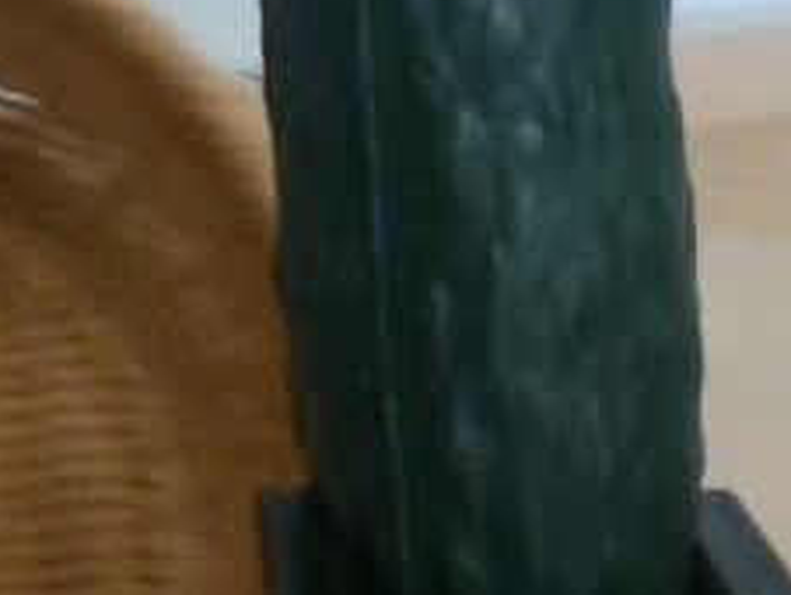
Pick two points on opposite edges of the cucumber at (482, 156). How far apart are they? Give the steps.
True span: about 3.0 cm
Edge pixels: (277, 171), (679, 142)
Span in pixels = sqrt((679 - 277)^2 + (171 - 142)^2) = 403 px
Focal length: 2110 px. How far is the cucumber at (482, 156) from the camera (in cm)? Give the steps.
Depth = focal length * true span / span in pixels = 2110 * 3.0 / 403 = 15.7 cm
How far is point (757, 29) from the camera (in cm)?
44.4
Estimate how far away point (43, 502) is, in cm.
43.7
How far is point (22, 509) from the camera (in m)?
0.438
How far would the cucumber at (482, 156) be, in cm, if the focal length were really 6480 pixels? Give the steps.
Depth = focal length * true span / span in pixels = 6480 * 3.0 / 403 = 48.2 cm
